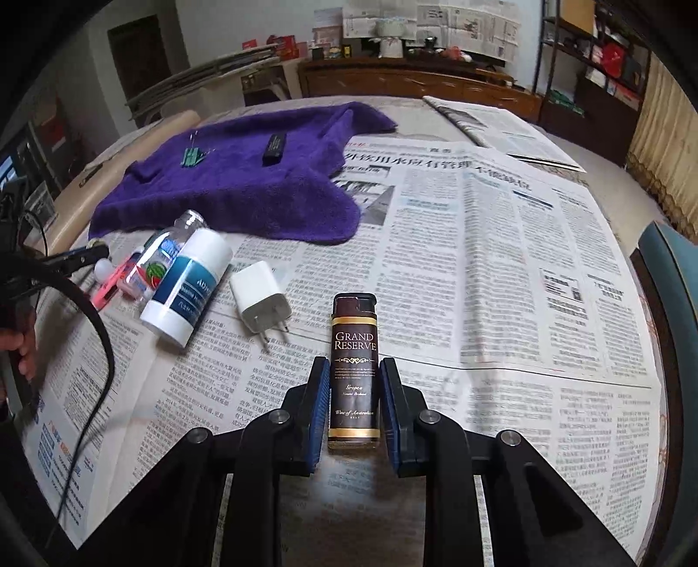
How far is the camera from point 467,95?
4.581 feet

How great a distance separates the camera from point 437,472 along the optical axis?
5.3 cm

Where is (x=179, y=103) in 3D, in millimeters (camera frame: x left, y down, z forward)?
(1023, -1143, 1008)

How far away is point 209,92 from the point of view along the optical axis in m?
0.981

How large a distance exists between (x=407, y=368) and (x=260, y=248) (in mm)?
136

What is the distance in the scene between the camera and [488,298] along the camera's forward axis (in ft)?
0.497

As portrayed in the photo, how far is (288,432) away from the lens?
0.071m

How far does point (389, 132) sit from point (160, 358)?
13.98 inches

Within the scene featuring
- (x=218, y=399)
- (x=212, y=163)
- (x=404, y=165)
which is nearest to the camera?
(x=218, y=399)

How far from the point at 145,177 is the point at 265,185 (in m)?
0.308

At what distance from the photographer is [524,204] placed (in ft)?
0.680

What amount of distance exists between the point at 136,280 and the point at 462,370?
0.716 feet

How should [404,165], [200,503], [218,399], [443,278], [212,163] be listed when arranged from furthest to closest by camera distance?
[212,163]
[404,165]
[443,278]
[218,399]
[200,503]

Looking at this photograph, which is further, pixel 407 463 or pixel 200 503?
pixel 407 463

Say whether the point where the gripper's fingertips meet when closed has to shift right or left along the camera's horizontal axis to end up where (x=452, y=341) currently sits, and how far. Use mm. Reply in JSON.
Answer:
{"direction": "right", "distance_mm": 54}

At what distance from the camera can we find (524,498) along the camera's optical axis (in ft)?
0.131

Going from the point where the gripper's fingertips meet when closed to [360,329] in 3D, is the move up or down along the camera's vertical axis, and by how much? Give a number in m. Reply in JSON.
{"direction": "up", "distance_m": 0.021}

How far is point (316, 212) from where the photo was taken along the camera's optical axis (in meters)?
0.188

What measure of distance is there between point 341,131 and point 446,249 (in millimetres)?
175

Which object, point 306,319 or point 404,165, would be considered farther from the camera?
point 404,165

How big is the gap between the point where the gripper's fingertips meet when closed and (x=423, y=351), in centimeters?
3.9

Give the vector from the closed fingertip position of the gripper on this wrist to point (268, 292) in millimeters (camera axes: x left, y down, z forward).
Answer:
(46, -39, 8)

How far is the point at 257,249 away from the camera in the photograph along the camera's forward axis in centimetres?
19.2

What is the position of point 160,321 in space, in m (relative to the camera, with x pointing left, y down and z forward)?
(0.110, 0.013, 0.124)

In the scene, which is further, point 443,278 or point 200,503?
point 443,278

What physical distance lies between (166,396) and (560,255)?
12.05 inches

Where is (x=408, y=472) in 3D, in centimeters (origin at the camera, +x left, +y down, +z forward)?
(-1.5, 4.8, 6.3)
